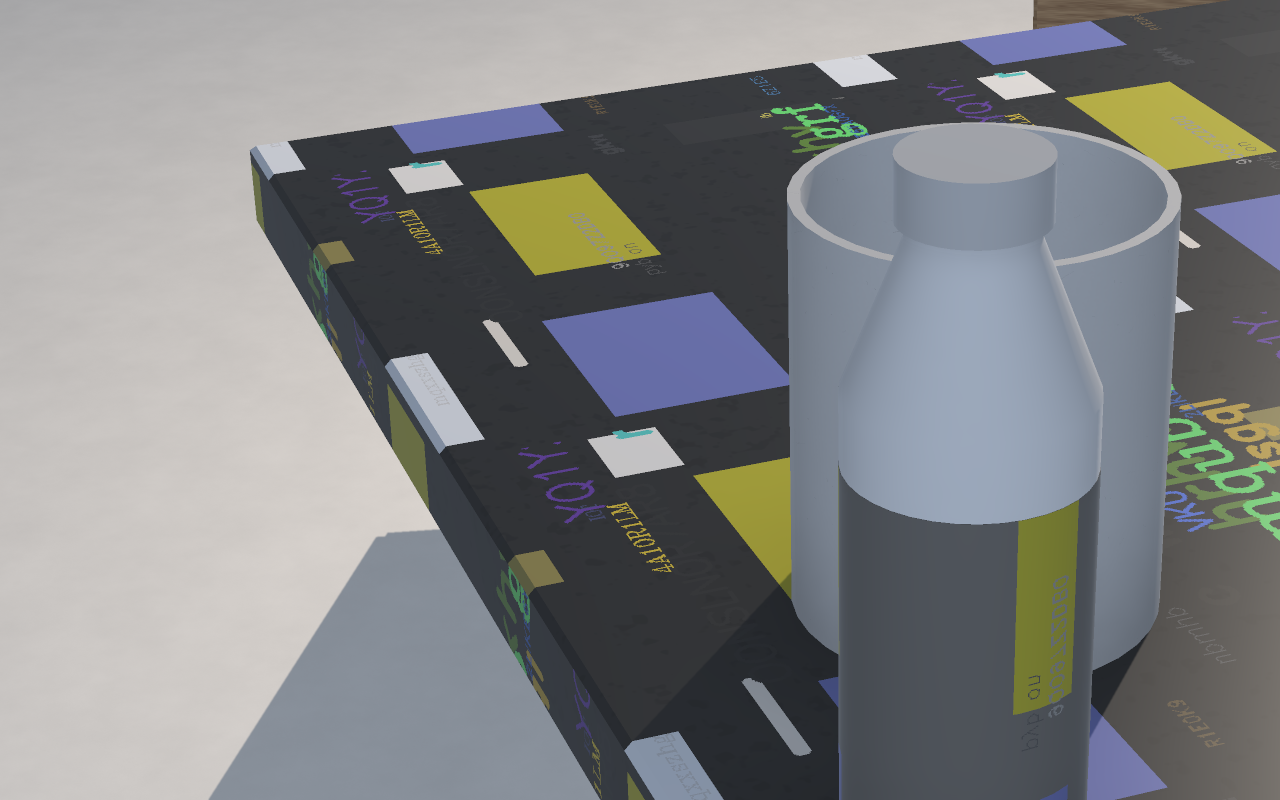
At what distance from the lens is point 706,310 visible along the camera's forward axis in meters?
0.846

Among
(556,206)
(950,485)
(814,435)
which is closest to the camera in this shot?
(950,485)

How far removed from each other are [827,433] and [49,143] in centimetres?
234.1

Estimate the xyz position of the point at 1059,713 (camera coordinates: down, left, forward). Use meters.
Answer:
(0.061, -0.081, 0.555)

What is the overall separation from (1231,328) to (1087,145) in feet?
0.544

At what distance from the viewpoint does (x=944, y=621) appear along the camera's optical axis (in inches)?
21.24

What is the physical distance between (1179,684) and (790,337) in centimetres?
11.9

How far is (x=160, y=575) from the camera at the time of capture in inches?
82.00

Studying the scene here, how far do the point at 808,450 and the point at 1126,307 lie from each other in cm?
8.2

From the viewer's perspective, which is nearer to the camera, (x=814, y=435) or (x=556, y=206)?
(x=814, y=435)

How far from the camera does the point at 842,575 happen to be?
1.829 feet

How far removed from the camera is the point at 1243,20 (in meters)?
1.062

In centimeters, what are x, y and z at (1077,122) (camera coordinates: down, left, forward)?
(-9.4, -14.9, 97.4)

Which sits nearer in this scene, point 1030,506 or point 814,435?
point 1030,506

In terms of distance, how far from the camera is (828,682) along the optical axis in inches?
25.93

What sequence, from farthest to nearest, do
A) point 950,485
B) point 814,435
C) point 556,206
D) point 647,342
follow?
point 556,206 → point 647,342 → point 814,435 → point 950,485

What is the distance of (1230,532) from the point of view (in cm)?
71.5

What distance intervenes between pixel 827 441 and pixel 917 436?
0.123 meters

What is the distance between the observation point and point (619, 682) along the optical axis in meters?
0.662

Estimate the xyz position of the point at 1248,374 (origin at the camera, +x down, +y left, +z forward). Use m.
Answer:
(-0.007, -0.169, 0.795)

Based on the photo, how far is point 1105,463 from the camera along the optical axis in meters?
0.636
